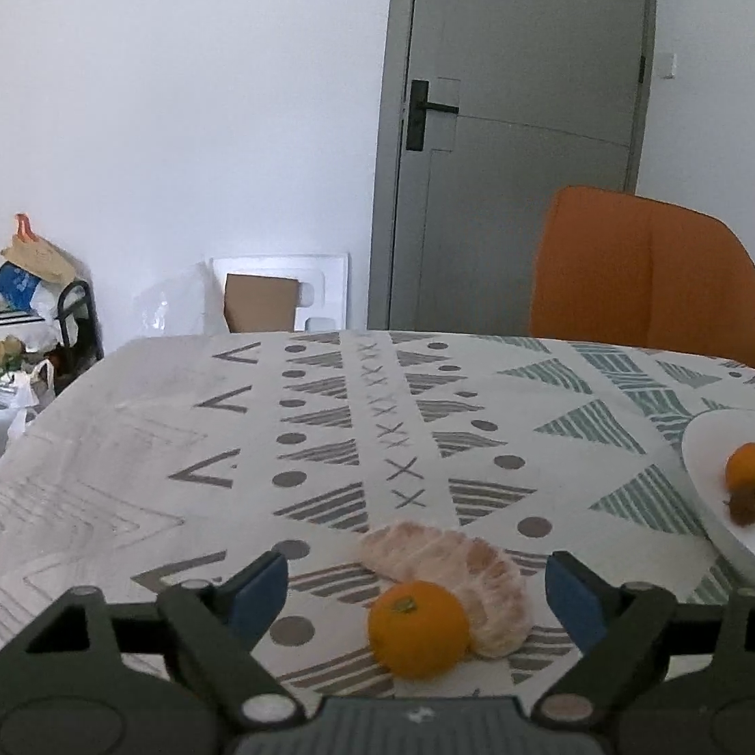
> Which way must the small round orange fruit @ x=418, y=626 move to reach the white plate @ x=718, y=428, left or right?
right
> The small round orange fruit @ x=418, y=626 remains still. In the picture, must the white plate @ x=718, y=428 travel down or up to get to it?
down
> The small round orange fruit @ x=418, y=626 wider than 1 inch?
Yep.
> Along the camera's depth axis, is the small round orange fruit @ x=418, y=626 farther or closer than the white plate @ x=718, y=428?
closer
